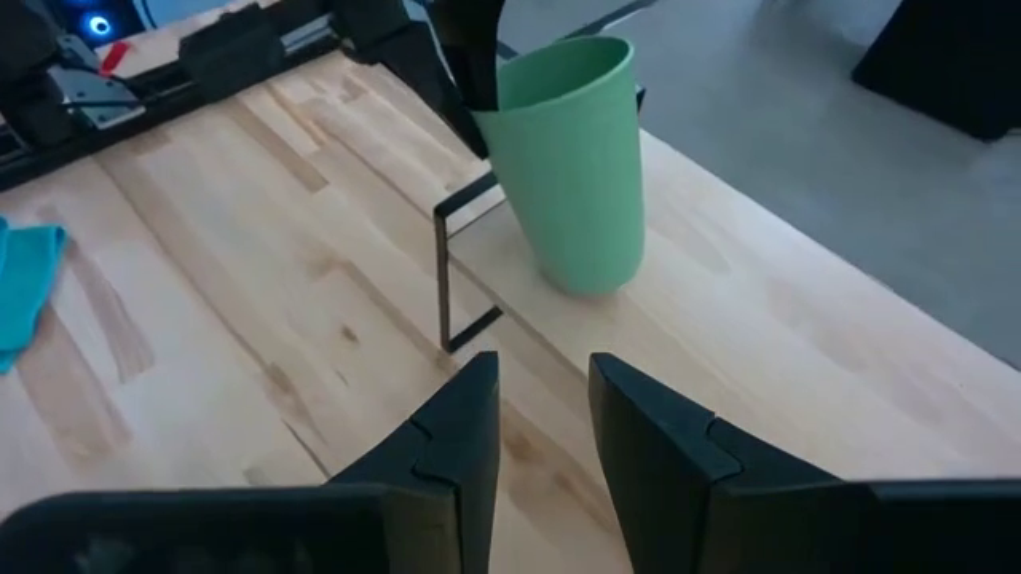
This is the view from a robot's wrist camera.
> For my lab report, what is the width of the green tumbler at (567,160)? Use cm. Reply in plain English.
The green tumbler at (567,160) measures 7.5 cm across.
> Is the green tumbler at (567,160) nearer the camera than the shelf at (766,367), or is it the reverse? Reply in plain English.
Of the green tumbler at (567,160) and the shelf at (766,367), the one in front from the camera's view is the green tumbler.
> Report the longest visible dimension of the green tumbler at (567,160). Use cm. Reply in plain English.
In the real world, the longest dimension of the green tumbler at (567,160) is about 13.6 cm.
